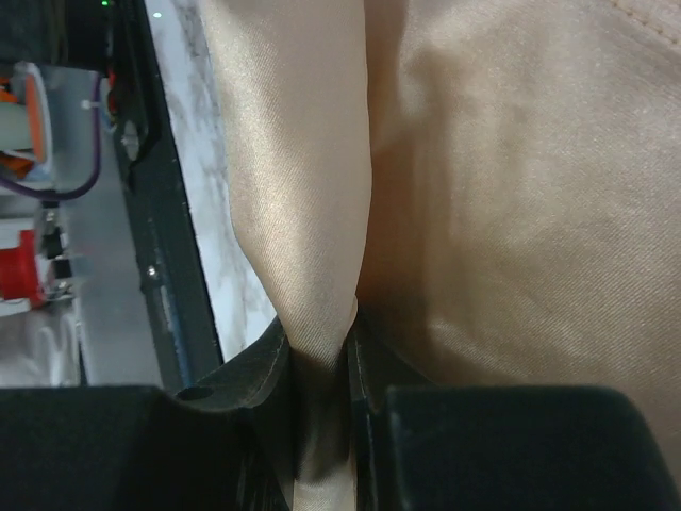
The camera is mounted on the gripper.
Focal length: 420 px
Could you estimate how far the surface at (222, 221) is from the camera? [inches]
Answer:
9.0 inches
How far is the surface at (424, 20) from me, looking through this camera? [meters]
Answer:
0.115 meters
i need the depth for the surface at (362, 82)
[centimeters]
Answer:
10.7 centimeters
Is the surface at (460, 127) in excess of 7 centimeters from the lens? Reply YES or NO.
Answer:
YES
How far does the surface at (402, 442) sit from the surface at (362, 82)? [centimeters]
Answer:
9.6 centimeters
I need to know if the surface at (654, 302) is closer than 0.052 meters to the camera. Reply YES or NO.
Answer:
NO
